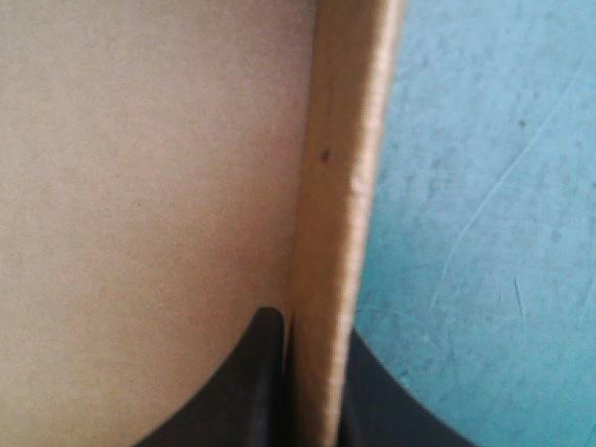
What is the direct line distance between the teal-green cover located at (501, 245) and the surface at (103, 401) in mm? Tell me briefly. I'd say 139 millimetres.
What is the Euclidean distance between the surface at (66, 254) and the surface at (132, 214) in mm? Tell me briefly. It comes to 25 millimetres.
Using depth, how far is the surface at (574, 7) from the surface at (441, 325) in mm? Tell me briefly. Estimated: 109 millimetres.
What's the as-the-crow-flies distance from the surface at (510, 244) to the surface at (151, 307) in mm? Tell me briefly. Somewhere around 119 millimetres.
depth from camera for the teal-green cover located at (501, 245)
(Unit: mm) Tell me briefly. Maybe 172 millimetres.
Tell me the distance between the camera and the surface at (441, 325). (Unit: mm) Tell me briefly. I'd say 177 millimetres.
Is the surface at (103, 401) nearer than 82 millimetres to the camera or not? no
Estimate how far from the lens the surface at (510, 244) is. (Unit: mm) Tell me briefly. 172 millimetres.
